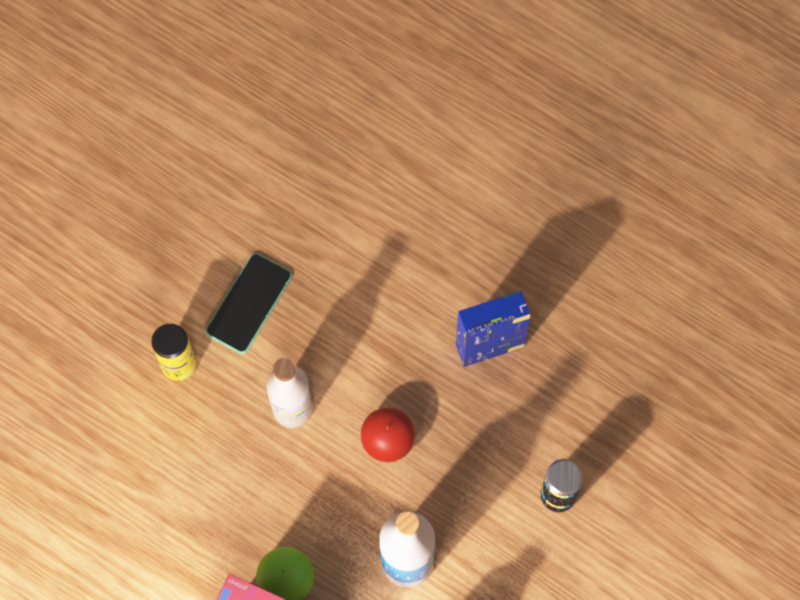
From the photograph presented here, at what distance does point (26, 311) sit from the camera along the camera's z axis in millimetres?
3141

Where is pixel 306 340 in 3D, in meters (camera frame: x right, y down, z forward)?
(-0.141, 0.061, 3.126)

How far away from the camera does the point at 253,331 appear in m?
3.122

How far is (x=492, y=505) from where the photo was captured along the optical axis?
120.16 inches

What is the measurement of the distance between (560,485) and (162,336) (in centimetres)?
60.8

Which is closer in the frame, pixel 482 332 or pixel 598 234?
pixel 482 332

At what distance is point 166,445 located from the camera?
10.106 feet

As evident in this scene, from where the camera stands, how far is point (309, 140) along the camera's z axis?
3219 millimetres

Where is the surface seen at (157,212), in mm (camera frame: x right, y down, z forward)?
(-372, -134, 3186)

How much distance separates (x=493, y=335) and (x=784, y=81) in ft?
2.159

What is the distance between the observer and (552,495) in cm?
295.0

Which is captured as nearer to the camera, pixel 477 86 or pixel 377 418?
pixel 377 418

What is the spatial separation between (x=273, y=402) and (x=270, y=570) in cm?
23.8

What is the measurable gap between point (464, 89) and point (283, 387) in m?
0.617

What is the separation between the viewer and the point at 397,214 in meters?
3.183

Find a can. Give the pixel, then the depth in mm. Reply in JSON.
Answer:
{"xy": [561, 485], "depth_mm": 2924}

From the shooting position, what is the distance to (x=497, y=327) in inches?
116.51
